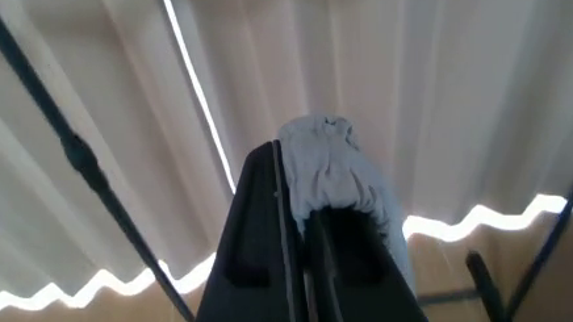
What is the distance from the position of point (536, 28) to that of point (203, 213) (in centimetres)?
84.9

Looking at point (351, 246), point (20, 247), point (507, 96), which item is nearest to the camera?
point (351, 246)

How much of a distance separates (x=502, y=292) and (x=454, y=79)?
63.9 cm

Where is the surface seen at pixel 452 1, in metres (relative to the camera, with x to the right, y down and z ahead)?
(0.285, -0.275, 0.767)

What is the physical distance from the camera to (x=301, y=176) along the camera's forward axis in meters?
0.127

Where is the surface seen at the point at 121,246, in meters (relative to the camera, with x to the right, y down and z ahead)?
(-0.481, 0.248, 1.194)

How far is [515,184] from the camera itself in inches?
46.54

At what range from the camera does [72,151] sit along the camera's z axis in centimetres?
53.6

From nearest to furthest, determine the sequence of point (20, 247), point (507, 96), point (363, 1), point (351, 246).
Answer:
point (351, 246), point (363, 1), point (507, 96), point (20, 247)

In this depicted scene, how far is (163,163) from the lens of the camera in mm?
977

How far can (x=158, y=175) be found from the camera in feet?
3.269

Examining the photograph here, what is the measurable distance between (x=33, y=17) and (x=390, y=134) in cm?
74.0

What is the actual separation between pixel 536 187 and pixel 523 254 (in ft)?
0.651

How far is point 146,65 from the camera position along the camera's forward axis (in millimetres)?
782

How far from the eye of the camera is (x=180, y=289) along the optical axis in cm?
129.4

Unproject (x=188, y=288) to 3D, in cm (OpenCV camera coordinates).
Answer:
(-30.8, 39.6, 128.9)

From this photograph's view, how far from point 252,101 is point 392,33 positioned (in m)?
0.294

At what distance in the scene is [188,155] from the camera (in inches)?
38.11

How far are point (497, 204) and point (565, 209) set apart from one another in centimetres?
46.9

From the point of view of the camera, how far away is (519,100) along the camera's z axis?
951mm

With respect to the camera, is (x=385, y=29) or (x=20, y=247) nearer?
(x=385, y=29)

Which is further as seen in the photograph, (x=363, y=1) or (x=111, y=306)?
(x=111, y=306)
